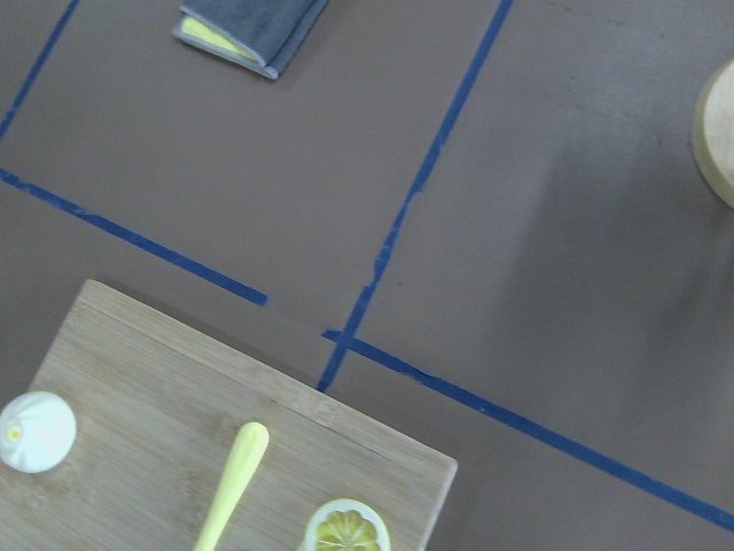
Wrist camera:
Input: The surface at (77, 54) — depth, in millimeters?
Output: 514 millimeters from the camera.
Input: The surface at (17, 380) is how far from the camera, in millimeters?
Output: It's roughly 450 millimeters from the lens.
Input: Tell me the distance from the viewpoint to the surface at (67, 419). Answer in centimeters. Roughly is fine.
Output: Roughly 40 centimeters from the viewpoint.
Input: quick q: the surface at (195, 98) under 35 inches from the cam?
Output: yes
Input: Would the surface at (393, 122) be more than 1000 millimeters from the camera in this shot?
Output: no
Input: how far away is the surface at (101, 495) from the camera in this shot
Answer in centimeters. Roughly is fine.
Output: I'd estimate 40 centimeters.
